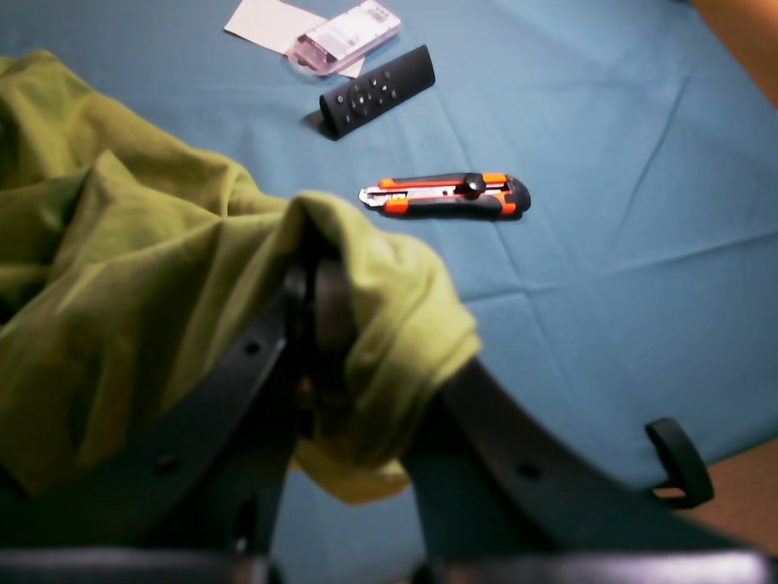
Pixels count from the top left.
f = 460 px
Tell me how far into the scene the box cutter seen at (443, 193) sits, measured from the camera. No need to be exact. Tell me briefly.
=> The box cutter seen at (443, 193) sits about 406 millimetres away.
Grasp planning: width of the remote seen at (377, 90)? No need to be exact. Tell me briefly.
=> Just about 39 millimetres.
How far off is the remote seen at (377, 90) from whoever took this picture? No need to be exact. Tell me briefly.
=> It's about 437 millimetres away.
